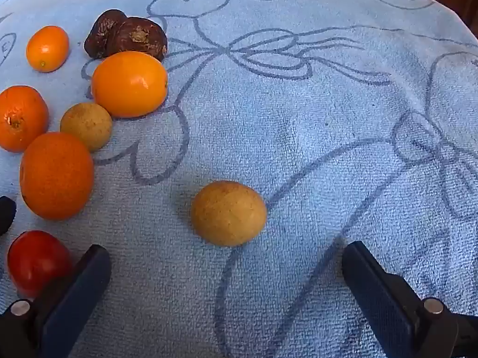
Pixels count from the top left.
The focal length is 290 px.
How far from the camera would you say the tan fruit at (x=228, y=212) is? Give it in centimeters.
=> Looking through the camera, the tan fruit at (x=228, y=212) is about 10.0 cm away.
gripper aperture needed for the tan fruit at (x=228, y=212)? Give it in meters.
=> The breadth of the tan fruit at (x=228, y=212) is about 0.029 m.
